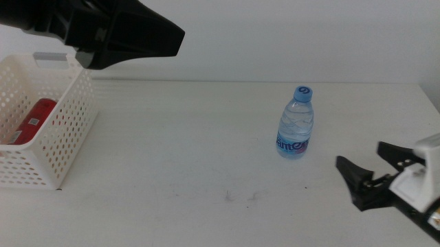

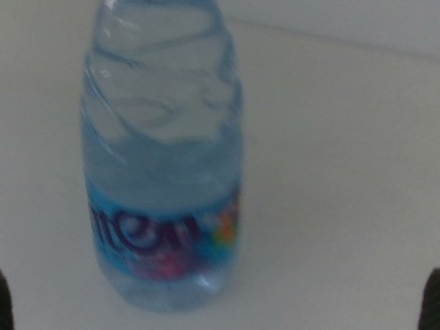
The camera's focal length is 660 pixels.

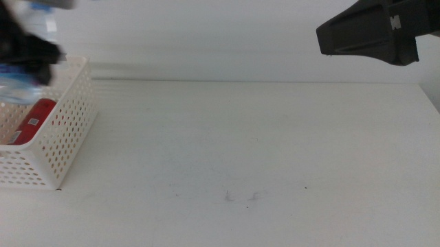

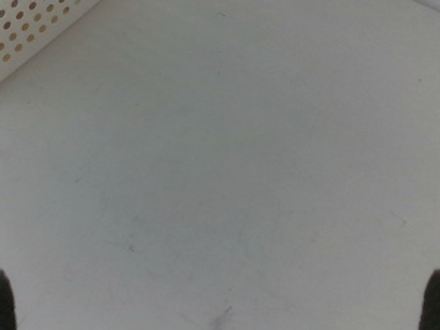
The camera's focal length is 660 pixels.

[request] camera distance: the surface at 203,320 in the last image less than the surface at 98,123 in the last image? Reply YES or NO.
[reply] YES
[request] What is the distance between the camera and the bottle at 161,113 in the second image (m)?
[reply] About 0.236 m from the camera.
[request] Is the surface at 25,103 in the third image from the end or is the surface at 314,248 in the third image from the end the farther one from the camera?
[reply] It would be the surface at 25,103 in the third image from the end.
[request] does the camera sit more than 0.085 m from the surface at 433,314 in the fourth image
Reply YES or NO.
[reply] YES
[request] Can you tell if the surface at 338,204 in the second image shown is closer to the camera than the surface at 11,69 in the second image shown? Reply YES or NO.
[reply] YES
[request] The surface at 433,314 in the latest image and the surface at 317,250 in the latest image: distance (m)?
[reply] Somewhere around 0.419 m.
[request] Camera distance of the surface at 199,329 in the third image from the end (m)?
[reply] 0.286 m, roughly.
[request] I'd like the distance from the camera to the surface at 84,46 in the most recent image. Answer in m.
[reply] That's 0.655 m.
